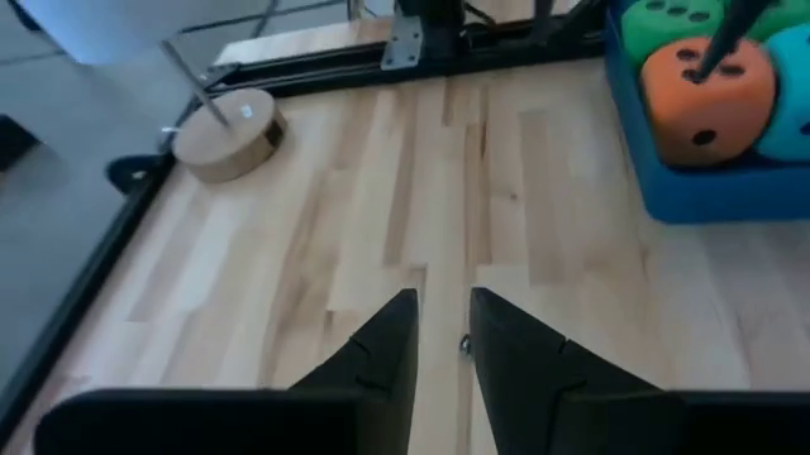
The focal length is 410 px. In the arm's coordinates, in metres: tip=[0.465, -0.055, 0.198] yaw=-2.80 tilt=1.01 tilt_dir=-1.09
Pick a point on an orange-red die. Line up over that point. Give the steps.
Orange-red die: at (703, 94)
Spot straight below the gripper: (492, 444)
Gap right in the image ≈ 0.190 m
Gap up in the image ≈ 0.219 m
Image right, in the arm's axes = (cos(yaw), sin(yaw)) = (cos(-2.80), sin(-2.80)) = (-0.942, -0.335)
Image up, in the arm's axes = (-sin(yaw), cos(yaw)) = (0.335, -0.942)
Move = gap right × image right + gap up × image up = 0.190 × (-0.942, -0.335) + 0.219 × (0.335, -0.942) = (-0.106, -0.270) m
Goal = tip + move = (0.465, -0.055) + (-0.106, -0.270) = (0.359, -0.325) m
Distance to move = √((-0.106)² + (-0.270)²) = 0.290 m
Lined up already (within 0.02 m)? 0.290 ≥ 0.02, so no
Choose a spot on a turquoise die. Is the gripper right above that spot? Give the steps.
Turquoise die: at (790, 76)
Spot straight below the gripper: (492, 444)
Gap right in the image ≈ 0.250 m
Gap up in the image ≈ 0.223 m
Image right, in the arm's axes = (cos(yaw), sin(yaw)) = (cos(-2.80), sin(-2.80)) = (-0.942, -0.335)
Image up, in the arm's axes = (-sin(yaw), cos(yaw)) = (0.335, -0.942)
Move = gap right × image right + gap up × image up = 0.250 × (-0.942, -0.335) + 0.223 × (0.335, -0.942) = (-0.161, -0.294) m
Goal = tip + move = (0.465, -0.055) + (-0.161, -0.294) = (0.304, -0.349) m
Distance to move = √((-0.161)² + (-0.294)²) = 0.335 m
Lined up (within 0.02 m)? 0.335 ≥ 0.02, so no
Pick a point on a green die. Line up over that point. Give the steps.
Green die: at (665, 19)
Spot straight below the gripper: (492, 444)
Gap right in the image ≈ 0.197 m
Gap up in the image ≈ 0.322 m
Image right, in the arm's axes = (cos(yaw), sin(yaw)) = (cos(-2.80), sin(-2.80)) = (-0.942, -0.335)
Image up, in the arm's axes = (-sin(yaw), cos(yaw)) = (0.335, -0.942)
Move = gap right × image right + gap up × image up = 0.197 × (-0.942, -0.335) + 0.322 × (0.335, -0.942) = (-0.078, -0.369) m
Goal = tip + move = (0.465, -0.055) + (-0.078, -0.369) = (0.387, -0.424) m
Distance to move = √((-0.078)² + (-0.369)²) = 0.377 m
Lined up already (within 0.02 m)? 0.377 ≥ 0.02, so no
